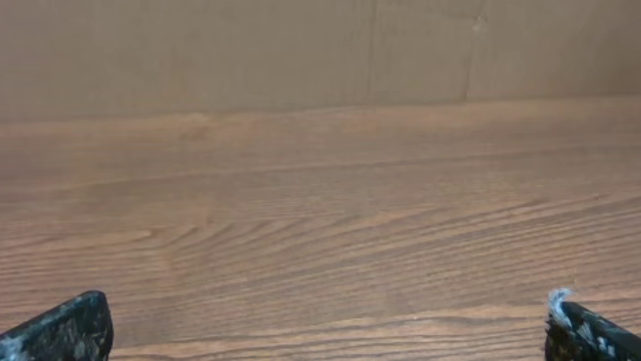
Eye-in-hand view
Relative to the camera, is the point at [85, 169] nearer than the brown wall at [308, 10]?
yes
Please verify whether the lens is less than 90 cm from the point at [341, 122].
yes
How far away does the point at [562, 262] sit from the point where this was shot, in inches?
I'd say 14.0 in.
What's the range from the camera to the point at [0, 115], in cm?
It's 58.9 cm away.
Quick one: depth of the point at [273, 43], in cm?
Approximately 58.0 cm.
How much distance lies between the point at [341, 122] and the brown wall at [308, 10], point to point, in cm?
Looks like 15.0 cm.
